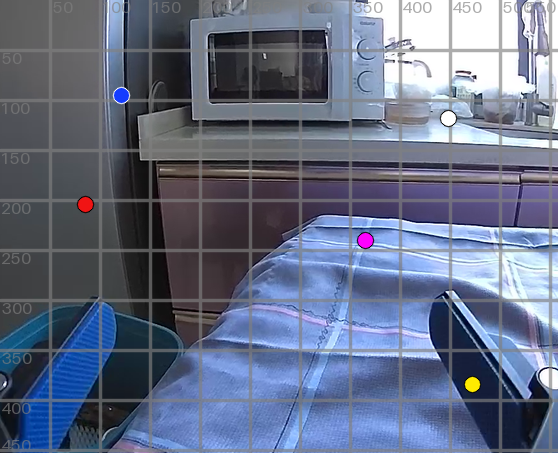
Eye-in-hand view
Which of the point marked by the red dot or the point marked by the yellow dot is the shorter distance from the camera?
The point marked by the yellow dot
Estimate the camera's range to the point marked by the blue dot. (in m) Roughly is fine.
Roughly 0.64 metres
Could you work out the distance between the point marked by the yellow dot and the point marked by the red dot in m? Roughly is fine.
Roughly 0.70 metres
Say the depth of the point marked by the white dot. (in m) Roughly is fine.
Roughly 1.11 metres
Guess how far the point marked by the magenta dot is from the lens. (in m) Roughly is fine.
Roughly 0.44 metres
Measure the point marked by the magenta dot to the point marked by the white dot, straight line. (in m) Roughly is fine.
Roughly 0.87 metres
